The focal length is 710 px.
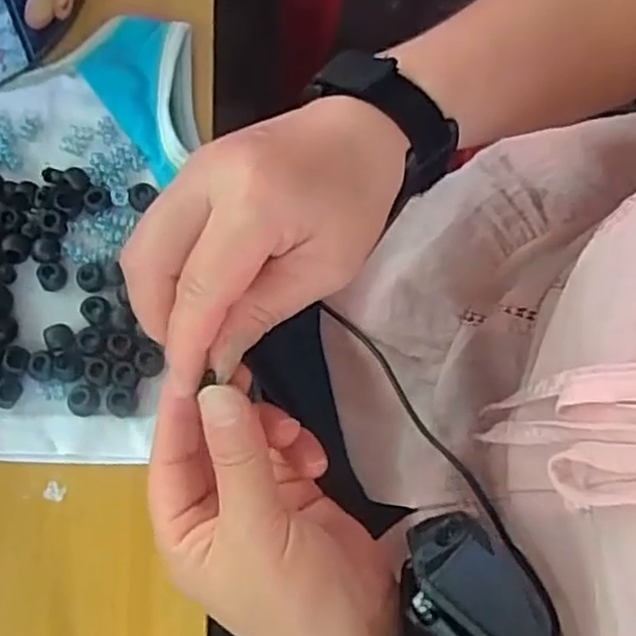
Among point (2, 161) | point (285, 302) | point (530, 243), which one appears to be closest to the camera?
point (285, 302)

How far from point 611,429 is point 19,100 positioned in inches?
13.38

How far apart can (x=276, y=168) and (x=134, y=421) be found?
0.159 meters

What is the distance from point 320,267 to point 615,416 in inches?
4.62

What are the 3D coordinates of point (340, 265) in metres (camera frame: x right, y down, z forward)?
(0.008, -0.021, 0.286)

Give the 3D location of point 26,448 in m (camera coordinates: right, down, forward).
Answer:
(-0.147, 0.066, 0.337)

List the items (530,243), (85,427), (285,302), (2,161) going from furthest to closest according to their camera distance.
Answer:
(530,243) → (2,161) → (85,427) → (285,302)

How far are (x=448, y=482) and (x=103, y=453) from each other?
0.190 m

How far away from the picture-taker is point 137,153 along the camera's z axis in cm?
38.7

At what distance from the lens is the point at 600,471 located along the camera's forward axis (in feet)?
0.847

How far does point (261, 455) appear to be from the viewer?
26.5 centimetres

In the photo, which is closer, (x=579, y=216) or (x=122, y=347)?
(x=122, y=347)

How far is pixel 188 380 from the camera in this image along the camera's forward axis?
0.273 meters

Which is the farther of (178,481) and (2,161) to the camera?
(2,161)

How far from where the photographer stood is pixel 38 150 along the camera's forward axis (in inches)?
15.22

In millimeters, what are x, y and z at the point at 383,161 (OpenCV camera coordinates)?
(25, -63, 294)

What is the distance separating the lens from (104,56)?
0.400 m

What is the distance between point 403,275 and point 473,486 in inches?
5.06

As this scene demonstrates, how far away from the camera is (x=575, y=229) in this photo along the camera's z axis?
1.401 ft

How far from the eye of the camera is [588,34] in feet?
1.163

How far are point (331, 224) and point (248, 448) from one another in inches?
3.60

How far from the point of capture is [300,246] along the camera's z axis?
0.276 meters

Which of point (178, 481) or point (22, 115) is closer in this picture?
point (178, 481)
